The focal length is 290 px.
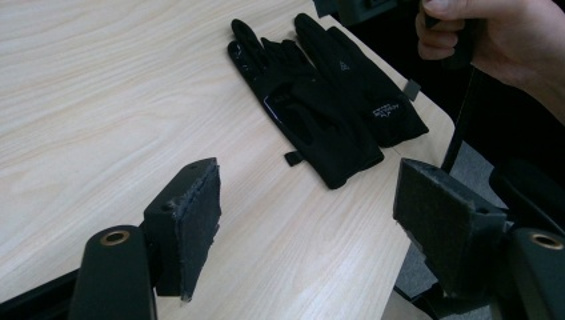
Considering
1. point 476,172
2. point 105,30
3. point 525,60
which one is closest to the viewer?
point 525,60

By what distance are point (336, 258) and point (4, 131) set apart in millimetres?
257

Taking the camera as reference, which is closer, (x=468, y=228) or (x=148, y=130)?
(x=468, y=228)

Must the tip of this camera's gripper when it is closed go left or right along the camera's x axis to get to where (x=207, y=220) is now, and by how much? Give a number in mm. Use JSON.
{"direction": "left", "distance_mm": 33}

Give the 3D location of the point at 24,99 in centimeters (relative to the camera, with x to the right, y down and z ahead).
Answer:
(-18.9, -4.4, 21.0)

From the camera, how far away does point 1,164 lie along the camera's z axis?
184 millimetres

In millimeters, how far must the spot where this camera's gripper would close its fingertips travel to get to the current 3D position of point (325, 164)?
161

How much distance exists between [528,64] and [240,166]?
0.247 metres

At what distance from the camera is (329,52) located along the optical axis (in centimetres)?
36.3

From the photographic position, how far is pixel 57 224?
0.180 meters

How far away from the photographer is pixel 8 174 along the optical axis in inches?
7.22

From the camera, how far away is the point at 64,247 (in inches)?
6.90

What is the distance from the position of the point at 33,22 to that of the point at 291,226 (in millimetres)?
277

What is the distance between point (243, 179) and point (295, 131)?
74 mm

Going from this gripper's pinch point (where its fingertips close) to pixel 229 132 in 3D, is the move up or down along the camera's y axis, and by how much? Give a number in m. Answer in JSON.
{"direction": "up", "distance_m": 0.032}

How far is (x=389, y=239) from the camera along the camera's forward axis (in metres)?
0.268

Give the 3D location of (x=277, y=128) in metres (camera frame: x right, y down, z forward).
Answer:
(-0.005, -0.031, 0.286)

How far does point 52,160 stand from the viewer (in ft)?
0.644

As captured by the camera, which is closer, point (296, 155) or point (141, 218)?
point (141, 218)

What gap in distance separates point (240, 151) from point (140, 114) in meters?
0.088

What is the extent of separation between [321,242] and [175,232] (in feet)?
0.622

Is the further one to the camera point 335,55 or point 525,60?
point 335,55

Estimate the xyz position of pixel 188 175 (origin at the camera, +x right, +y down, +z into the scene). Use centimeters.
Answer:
(-2.9, 0.5, 8.8)

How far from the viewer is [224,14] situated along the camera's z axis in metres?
0.345

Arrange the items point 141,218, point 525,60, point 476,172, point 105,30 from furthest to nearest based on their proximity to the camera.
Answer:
1. point 476,172
2. point 105,30
3. point 525,60
4. point 141,218

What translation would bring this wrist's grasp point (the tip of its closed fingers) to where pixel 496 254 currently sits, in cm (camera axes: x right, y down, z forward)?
(4.1, 1.5, -4.5)

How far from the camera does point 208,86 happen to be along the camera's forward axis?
0.281m
